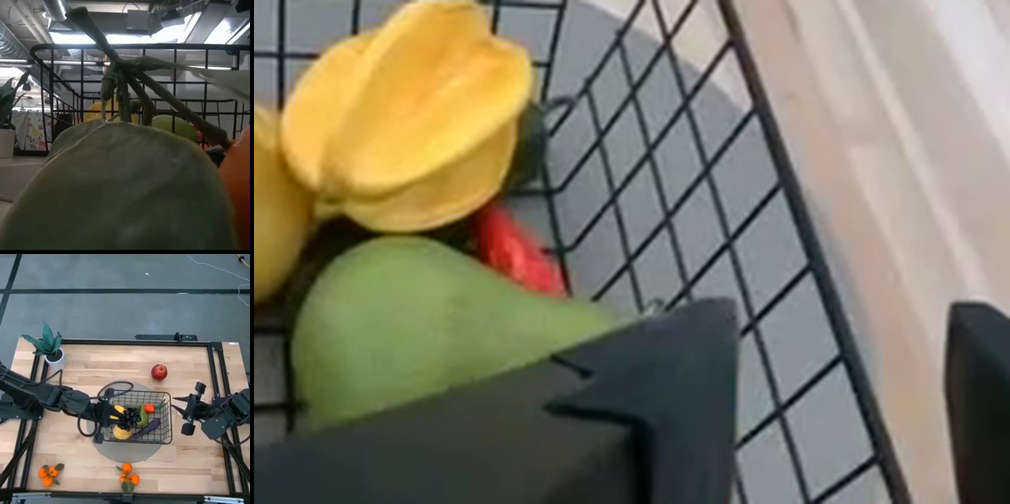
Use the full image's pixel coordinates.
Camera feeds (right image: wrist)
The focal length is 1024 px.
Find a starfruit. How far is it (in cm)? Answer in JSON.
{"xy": [402, 106], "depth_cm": 32.9}
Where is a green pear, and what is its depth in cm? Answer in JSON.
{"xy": [428, 329], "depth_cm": 28.0}
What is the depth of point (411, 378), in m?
0.28
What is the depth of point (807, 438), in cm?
38.8
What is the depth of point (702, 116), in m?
0.47
